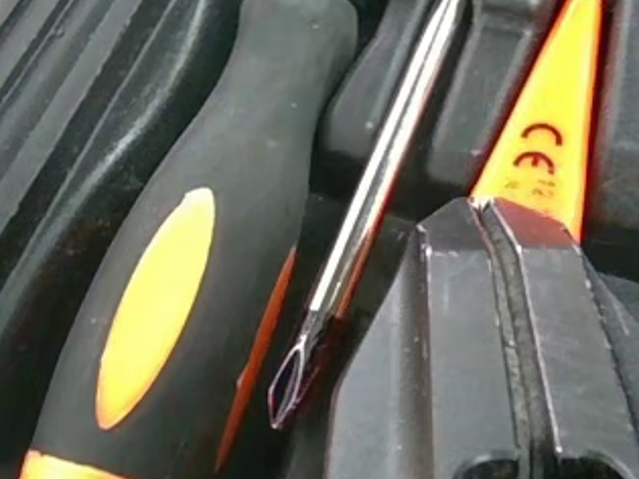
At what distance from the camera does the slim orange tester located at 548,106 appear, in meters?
about 0.106 m
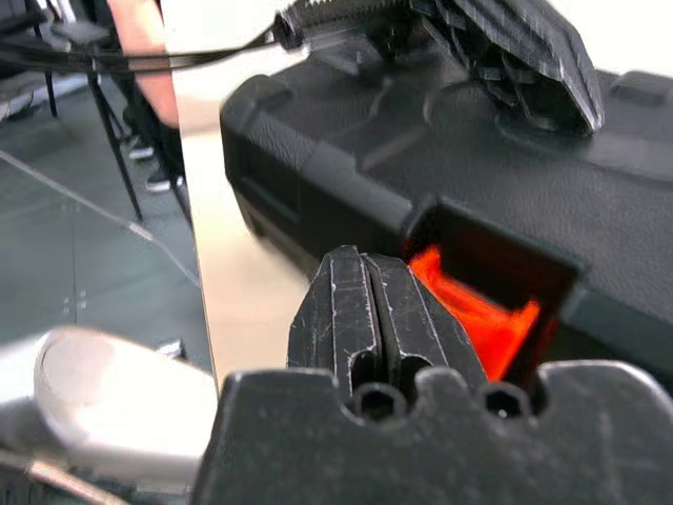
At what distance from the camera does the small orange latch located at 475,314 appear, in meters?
about 0.100 m
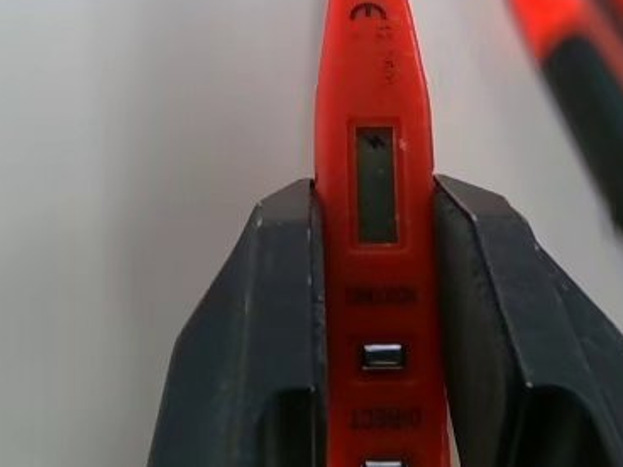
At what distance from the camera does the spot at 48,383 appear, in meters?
about 0.106 m
